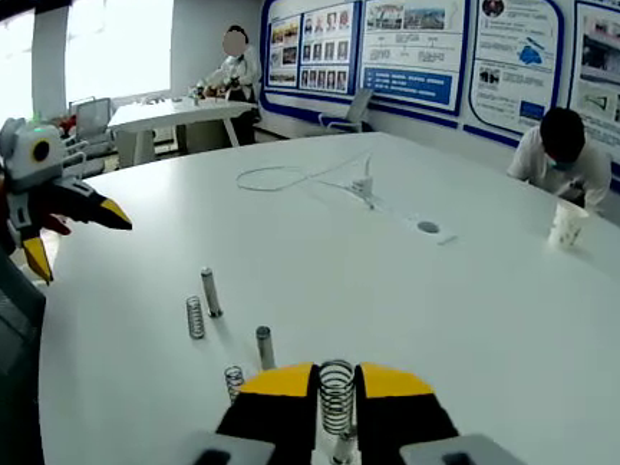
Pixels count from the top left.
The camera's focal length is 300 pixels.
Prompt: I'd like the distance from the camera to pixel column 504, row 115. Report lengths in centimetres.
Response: The camera is 169.7 cm from pixel column 504, row 115.

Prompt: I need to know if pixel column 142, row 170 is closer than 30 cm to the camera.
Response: Nope

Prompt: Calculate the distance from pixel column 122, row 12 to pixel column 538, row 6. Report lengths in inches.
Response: Estimated: 193.6 in.

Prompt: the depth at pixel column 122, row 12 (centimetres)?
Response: Pixel column 122, row 12 sits about 285.4 cm away.

